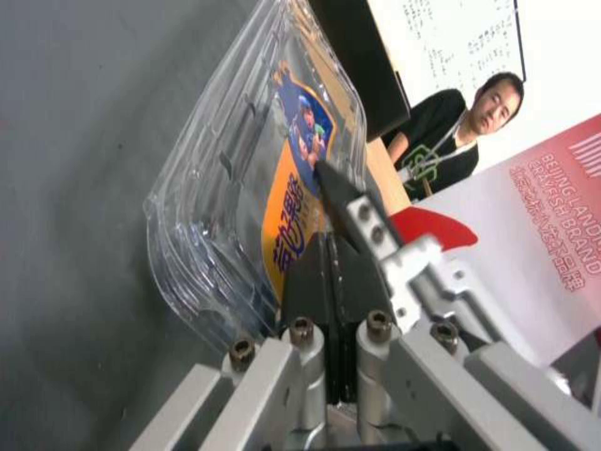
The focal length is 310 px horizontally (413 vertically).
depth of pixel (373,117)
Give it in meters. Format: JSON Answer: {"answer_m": 0.502}
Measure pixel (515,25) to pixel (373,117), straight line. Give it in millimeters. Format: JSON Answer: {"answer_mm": 2515}
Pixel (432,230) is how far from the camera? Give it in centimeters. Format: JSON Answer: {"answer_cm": 30.0}
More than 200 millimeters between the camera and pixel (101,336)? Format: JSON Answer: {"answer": false}
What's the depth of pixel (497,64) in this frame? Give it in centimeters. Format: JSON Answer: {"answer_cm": 242.9}
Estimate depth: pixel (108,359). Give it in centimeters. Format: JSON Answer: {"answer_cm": 8.6}
